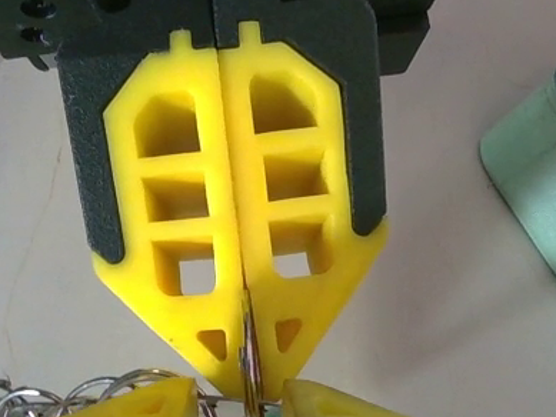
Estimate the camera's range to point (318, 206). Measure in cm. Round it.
Its depth is about 9 cm.
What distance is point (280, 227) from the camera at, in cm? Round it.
It's about 10 cm away.
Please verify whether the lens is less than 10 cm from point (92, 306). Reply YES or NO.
NO
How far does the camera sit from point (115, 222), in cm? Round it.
Maybe 9 cm.
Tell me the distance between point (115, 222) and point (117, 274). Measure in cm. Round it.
That's roughly 1 cm.
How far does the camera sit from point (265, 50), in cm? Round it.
I'd say 9 cm.
